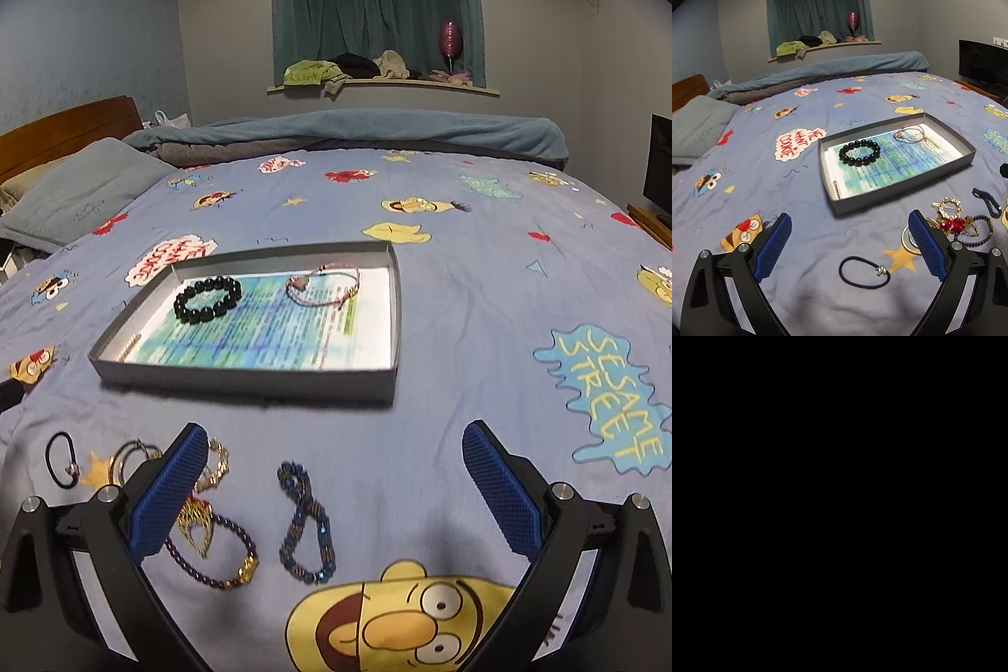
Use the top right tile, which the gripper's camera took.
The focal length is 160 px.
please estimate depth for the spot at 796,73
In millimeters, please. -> 976 mm.
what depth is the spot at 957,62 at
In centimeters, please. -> 112.7 cm.
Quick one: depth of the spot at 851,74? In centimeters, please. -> 103.0 cm.
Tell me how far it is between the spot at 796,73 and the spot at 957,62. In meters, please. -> 1.721 m.
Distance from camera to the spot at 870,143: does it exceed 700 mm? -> No.
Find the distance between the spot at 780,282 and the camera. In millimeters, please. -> 159 mm.
